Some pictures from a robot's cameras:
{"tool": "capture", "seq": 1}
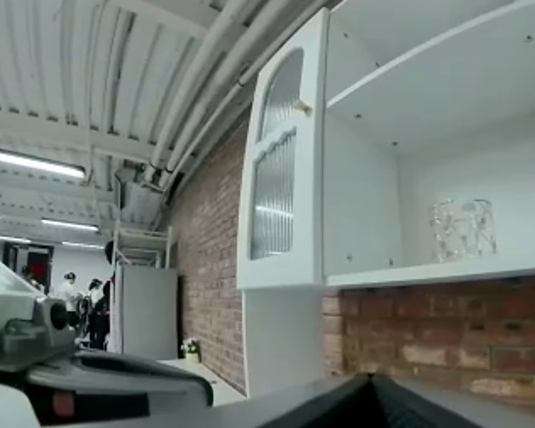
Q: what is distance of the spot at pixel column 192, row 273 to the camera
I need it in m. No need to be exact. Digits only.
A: 2.40
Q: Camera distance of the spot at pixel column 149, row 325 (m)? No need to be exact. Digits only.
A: 2.37
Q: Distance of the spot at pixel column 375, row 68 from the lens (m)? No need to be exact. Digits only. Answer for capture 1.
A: 0.62
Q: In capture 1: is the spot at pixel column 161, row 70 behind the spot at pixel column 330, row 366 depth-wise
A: Yes
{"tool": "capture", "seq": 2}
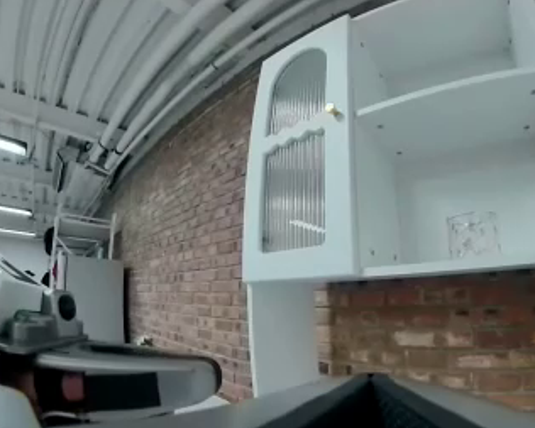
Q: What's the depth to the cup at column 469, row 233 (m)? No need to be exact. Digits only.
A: 0.45
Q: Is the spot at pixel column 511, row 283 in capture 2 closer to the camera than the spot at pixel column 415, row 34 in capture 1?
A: Yes
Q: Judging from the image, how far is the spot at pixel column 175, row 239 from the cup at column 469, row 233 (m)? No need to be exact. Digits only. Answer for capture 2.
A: 1.70
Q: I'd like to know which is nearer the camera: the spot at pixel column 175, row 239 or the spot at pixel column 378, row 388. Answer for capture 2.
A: spot at pixel column 378, row 388
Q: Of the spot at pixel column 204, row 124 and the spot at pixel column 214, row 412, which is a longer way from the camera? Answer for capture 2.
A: spot at pixel column 204, row 124
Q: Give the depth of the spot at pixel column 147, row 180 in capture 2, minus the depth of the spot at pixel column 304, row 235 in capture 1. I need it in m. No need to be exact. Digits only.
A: 2.10
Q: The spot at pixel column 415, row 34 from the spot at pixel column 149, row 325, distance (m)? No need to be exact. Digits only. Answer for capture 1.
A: 2.79
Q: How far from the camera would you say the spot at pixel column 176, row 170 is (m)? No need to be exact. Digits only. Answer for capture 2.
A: 2.00
